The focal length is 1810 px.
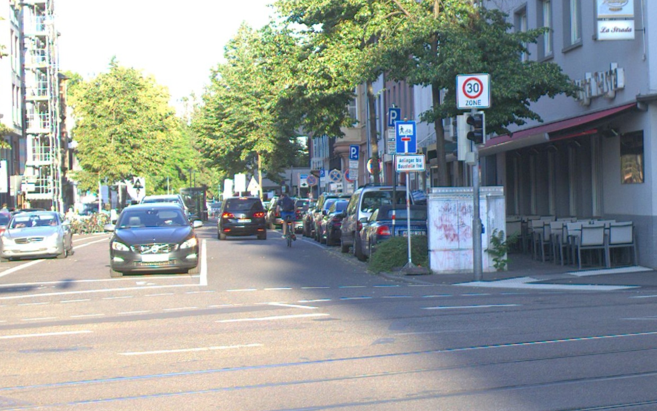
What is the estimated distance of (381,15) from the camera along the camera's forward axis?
37064 mm

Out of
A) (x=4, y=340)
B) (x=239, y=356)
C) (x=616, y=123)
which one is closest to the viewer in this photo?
(x=239, y=356)

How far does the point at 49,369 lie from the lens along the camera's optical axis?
1569 cm

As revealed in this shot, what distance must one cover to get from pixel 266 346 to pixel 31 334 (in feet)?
13.5

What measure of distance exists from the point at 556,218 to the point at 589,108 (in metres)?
2.70

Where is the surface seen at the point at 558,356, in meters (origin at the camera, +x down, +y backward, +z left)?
(1.33, -16.06, -2.04)

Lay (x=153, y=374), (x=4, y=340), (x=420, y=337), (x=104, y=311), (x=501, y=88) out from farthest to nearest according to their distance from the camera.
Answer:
(x=501, y=88), (x=104, y=311), (x=4, y=340), (x=420, y=337), (x=153, y=374)

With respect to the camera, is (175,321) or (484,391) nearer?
(484,391)

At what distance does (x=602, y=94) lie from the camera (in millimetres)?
38661

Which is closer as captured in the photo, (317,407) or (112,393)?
(317,407)

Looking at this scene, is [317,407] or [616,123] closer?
[317,407]

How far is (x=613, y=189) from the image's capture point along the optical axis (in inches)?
1553

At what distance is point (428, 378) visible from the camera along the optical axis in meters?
14.2

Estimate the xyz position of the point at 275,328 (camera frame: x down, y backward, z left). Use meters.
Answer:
(1.37, -20.22, 0.60)

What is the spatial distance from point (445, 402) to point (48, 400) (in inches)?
119

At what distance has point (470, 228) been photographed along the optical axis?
3487cm

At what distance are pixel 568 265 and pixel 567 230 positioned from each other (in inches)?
76.5

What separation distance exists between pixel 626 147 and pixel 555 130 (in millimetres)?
2019

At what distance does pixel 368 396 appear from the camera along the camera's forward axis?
43.1 ft

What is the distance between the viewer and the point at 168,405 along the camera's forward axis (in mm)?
12743

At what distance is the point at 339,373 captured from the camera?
1497cm

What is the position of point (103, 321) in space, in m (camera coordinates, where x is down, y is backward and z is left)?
(1.43, -22.43, 2.79)

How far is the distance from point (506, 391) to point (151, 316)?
10.6 metres
